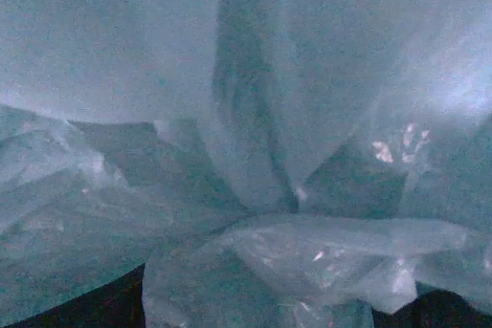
The axial distance from the jaws to the bag at (296, 103) is 0.012m.
The side-to-side move that centers the gripper on the bag at (296, 103) is 0.007m to the right.
